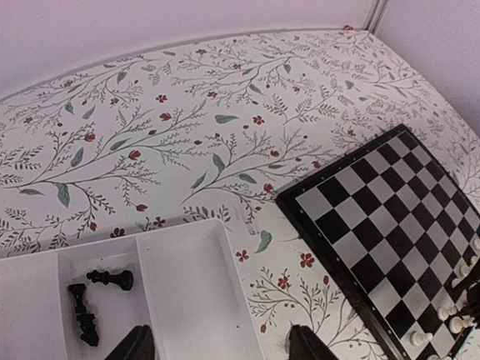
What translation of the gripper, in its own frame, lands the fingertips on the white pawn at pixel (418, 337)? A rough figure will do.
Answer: right 8 in, down 5 in, forward 3 in
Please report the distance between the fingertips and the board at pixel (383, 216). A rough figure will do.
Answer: ~11 in
